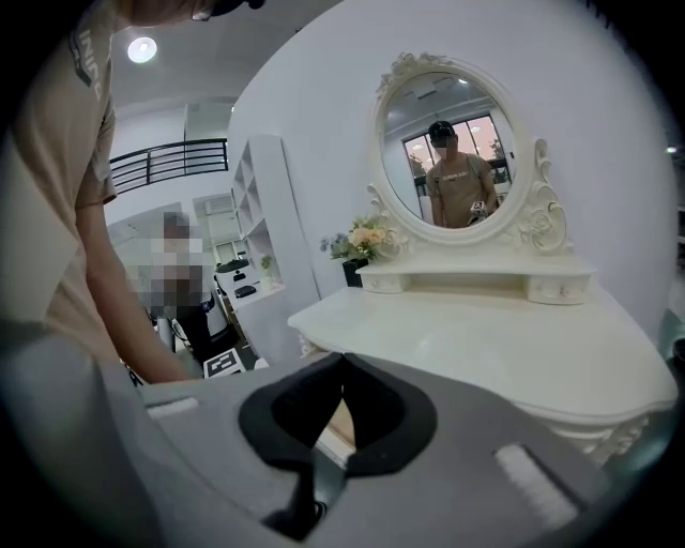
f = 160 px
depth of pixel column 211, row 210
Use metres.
That's 3.032 metres.
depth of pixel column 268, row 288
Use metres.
That's 1.164 metres.
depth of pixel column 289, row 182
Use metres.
That's 1.113 metres.
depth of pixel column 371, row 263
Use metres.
That's 0.697 metres.
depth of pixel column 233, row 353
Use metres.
That's 0.236 metres.
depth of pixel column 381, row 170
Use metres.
That's 0.572 metres.
